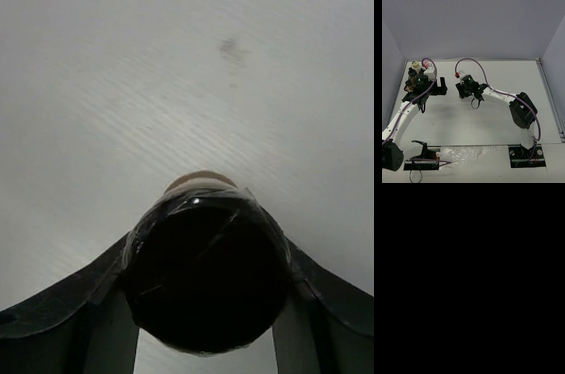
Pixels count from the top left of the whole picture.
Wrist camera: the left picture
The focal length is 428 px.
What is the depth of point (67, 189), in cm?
24.6
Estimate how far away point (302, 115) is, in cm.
24.0
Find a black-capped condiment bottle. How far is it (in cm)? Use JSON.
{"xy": [206, 274], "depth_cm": 9.9}
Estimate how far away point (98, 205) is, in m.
0.245
